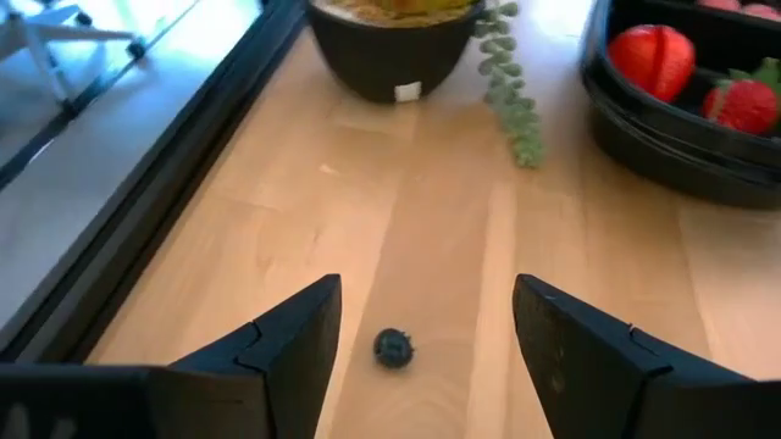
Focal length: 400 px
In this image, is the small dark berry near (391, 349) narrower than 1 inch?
Yes.
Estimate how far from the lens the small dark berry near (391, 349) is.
The camera is 0.15 meters from the small dark berry near (391, 349).
